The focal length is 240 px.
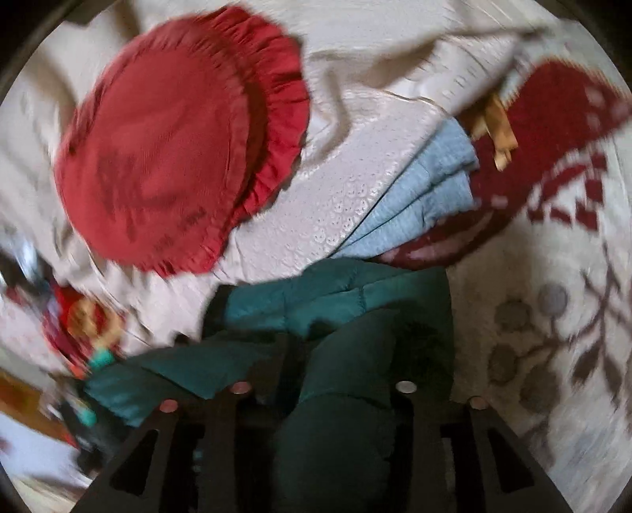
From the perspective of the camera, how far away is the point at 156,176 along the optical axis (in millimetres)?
211

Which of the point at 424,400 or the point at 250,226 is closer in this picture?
the point at 424,400

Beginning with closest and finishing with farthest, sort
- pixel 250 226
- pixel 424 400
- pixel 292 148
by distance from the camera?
1. pixel 424 400
2. pixel 292 148
3. pixel 250 226

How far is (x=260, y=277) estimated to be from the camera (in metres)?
0.251

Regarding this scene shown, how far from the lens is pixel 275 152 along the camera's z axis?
248mm

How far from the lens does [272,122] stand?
0.224 metres

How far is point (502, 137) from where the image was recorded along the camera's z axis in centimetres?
15.6

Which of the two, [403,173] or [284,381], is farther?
[403,173]

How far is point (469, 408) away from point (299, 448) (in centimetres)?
5.9

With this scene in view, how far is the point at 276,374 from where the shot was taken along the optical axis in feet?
0.293

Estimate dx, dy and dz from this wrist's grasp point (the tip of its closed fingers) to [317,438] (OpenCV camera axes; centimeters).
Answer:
(-0.1, 1.2, -6.7)

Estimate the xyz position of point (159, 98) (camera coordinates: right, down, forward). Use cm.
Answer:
(-15.9, -18.2, 15.4)

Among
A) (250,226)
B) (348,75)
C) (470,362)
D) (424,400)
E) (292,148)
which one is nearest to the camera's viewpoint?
(424,400)

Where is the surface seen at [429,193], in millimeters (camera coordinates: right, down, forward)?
(91, -70, 176)

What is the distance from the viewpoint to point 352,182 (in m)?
0.209

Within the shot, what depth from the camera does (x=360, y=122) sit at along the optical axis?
223 millimetres

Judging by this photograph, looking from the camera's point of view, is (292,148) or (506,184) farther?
(292,148)

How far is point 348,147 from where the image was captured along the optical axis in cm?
22.8

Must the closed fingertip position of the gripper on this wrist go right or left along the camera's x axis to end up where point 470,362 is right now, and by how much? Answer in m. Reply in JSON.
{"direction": "right", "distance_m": 0.089}

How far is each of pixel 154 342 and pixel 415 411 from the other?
508 millimetres

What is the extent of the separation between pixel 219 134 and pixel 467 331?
0.910 ft

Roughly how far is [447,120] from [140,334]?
59.0 centimetres

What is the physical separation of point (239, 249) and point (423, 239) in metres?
0.202

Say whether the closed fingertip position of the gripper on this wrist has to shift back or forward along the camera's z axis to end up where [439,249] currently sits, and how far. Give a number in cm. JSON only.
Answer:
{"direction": "forward", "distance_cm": 4.1}

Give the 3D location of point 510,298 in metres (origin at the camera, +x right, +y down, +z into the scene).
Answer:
(0.122, 0.013, 0.118)

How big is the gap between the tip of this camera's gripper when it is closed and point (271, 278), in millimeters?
129

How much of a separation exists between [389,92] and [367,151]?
87mm
